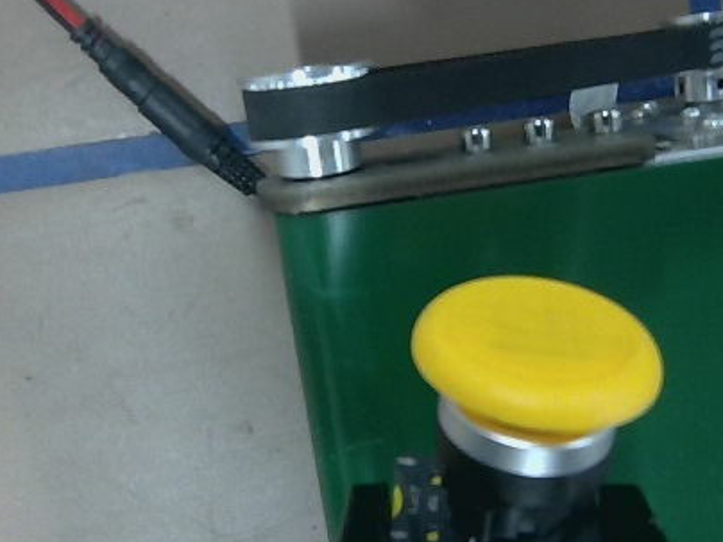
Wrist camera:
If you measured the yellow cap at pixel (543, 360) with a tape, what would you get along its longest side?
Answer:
The maximum extent of the yellow cap at pixel (543, 360) is roughly 0.039 metres.
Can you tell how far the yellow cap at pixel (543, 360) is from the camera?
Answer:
Along the camera's viewing axis, the yellow cap at pixel (543, 360) is 0.127 metres out.
